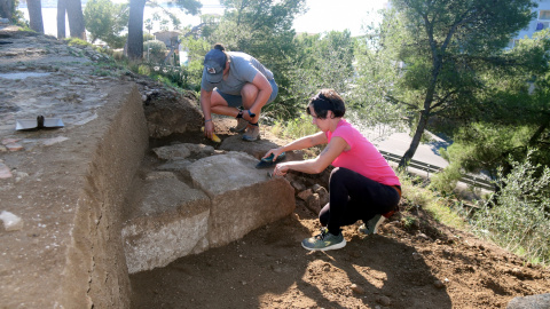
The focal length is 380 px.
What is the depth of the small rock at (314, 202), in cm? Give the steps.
Edges: (316, 193), (316, 214)
Real size ≈ 18.7 cm
Size in the image = 214 - 193 = 21 px
Depth = focal length * real size / size in the image = 380 * 18.7 / 21 = 338.4 cm
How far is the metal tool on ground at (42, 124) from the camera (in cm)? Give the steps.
Edges: (15, 124), (62, 120)
Real size ≈ 26.4 cm
Size in the image = sqrt((62 - 15)^2 + (124 - 120)^2) = 47 px
Depth = focal length * real size / size in the image = 380 * 26.4 / 47 = 213.4 cm
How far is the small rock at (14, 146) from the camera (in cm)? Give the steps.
Edges: (7, 148), (22, 145)
Real size ≈ 7.6 cm
Size in the image = sqrt((22 - 7)^2 + (148 - 145)^2) = 15 px
Depth = focal length * real size / size in the image = 380 * 7.6 / 15 = 192.5 cm
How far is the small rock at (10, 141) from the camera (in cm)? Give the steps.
Edges: (1, 142), (18, 139)
Real size ≈ 8.9 cm
Size in the image = sqrt((18 - 1)^2 + (142 - 139)^2) = 17 px
Depth = focal length * real size / size in the image = 380 * 8.9 / 17 = 198.9 cm
